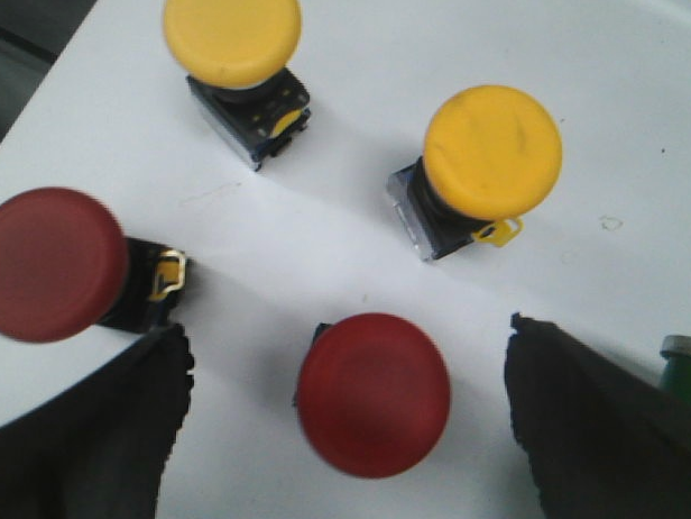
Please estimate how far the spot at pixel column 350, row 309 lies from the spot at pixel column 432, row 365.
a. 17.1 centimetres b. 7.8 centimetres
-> b
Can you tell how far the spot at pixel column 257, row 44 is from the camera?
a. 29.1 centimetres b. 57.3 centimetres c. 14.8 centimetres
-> c
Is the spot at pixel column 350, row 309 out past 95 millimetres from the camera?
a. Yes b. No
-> a
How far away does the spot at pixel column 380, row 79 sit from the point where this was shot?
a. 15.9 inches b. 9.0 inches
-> b
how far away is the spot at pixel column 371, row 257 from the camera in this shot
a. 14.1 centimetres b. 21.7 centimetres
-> b
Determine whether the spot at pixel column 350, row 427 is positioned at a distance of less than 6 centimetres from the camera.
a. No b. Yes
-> a
